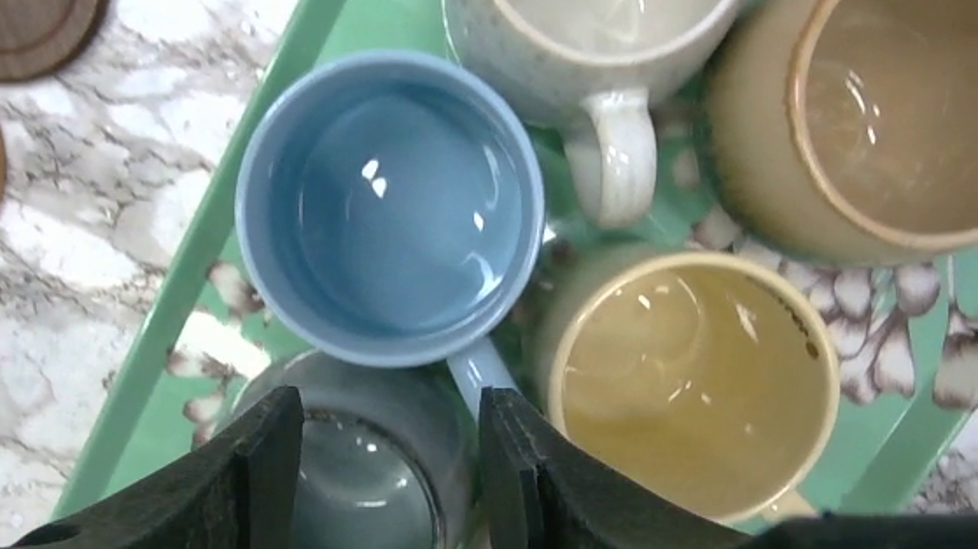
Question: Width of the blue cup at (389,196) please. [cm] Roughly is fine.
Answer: 9 cm wide.

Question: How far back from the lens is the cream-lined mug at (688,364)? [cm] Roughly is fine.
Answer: 28 cm, roughly.

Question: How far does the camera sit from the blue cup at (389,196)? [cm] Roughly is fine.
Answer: Close to 28 cm.

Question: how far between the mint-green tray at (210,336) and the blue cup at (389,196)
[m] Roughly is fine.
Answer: Approximately 0.10 m.

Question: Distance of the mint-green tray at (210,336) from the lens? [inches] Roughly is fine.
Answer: Roughly 12 in from the viewpoint.

